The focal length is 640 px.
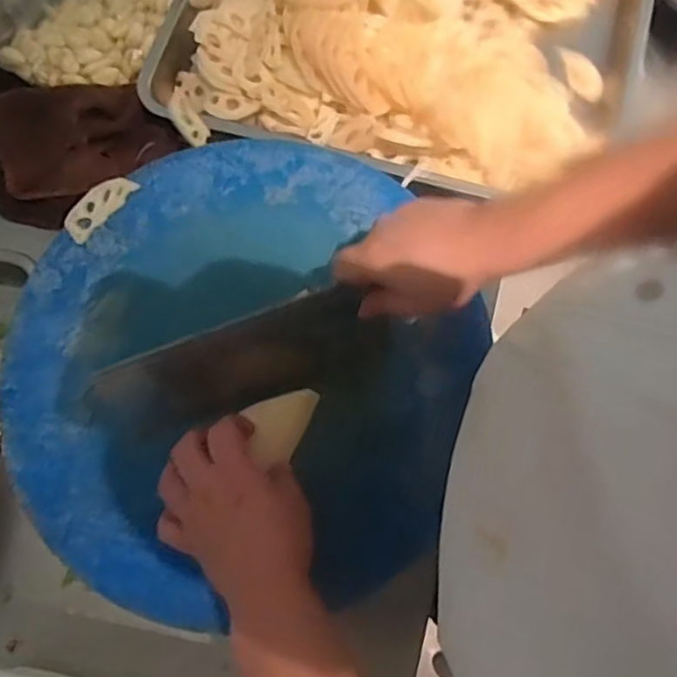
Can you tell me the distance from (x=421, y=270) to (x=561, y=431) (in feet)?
0.605

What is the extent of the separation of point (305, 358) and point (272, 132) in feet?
0.812

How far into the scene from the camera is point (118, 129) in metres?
0.664

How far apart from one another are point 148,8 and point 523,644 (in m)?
0.695

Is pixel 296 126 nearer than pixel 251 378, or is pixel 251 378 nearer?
pixel 251 378

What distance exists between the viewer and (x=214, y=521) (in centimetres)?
43.9

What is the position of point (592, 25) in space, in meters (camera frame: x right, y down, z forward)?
(0.339, -0.418, 0.824)

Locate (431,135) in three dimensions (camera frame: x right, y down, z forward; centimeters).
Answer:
(9.1, -20.0, 61.4)

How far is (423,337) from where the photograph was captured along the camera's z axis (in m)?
0.560

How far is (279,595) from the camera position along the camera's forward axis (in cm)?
39.7

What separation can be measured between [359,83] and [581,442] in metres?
0.459

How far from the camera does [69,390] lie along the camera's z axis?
0.553 m

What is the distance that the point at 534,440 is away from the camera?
285 millimetres

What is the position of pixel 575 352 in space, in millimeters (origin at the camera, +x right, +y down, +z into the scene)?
(110, 6, 296)

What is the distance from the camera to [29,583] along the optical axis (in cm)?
61.5

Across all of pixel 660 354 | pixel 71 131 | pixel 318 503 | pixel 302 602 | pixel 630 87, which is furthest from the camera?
pixel 630 87

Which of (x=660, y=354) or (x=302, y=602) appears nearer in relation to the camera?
(x=660, y=354)

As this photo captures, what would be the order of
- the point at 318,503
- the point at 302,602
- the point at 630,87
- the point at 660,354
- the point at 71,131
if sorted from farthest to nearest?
1. the point at 630,87
2. the point at 71,131
3. the point at 318,503
4. the point at 302,602
5. the point at 660,354

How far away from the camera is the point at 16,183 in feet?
2.051

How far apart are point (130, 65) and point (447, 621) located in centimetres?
63.1

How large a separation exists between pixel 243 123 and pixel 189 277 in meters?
0.187

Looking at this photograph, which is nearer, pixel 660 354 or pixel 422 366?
pixel 660 354

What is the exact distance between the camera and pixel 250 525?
42.5cm
